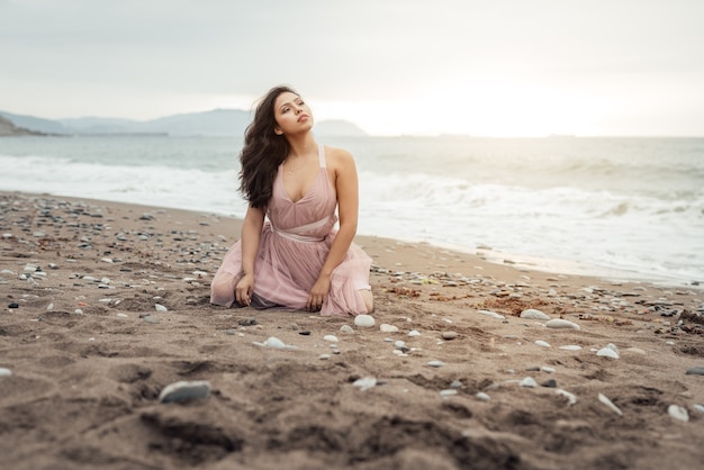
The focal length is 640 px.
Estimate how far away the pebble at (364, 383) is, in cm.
283.6
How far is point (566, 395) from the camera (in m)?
2.84
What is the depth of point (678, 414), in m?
2.74
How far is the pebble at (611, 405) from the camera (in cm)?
277.5
